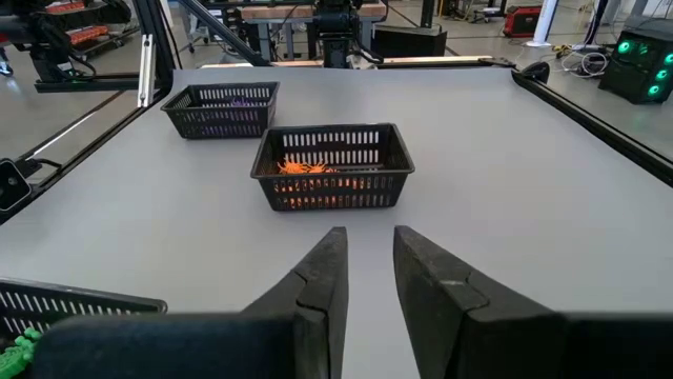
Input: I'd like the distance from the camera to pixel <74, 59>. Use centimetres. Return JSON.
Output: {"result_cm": 73.0}
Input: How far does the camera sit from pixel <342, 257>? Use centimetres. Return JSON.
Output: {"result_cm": 8.1}
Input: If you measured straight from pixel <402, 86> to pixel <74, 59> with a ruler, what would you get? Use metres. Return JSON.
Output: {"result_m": 0.701}
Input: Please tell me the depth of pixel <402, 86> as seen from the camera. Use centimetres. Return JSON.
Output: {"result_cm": 65.0}
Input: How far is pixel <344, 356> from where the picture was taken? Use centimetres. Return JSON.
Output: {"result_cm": 22.6}
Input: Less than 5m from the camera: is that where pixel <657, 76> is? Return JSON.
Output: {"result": true}
